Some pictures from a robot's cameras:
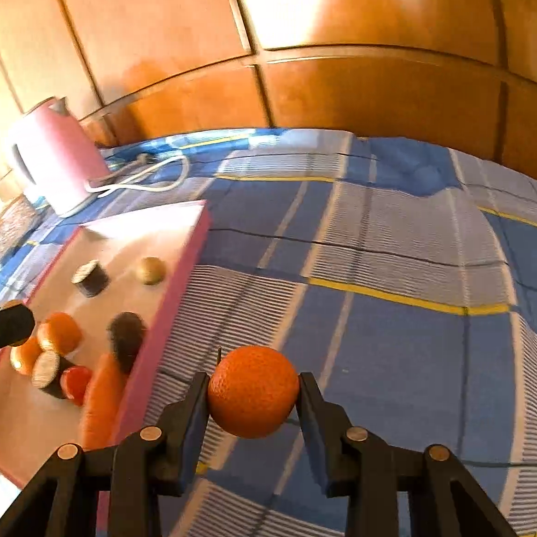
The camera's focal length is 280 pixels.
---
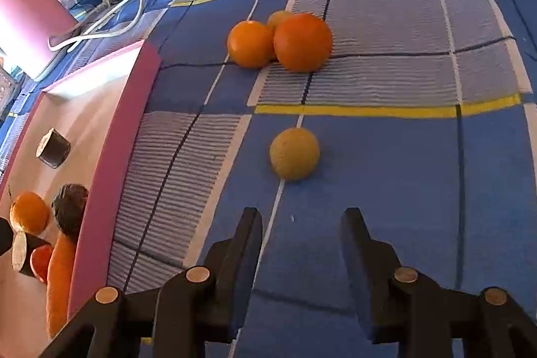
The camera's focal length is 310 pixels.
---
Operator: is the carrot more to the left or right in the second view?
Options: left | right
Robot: left
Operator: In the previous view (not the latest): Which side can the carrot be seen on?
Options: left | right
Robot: left
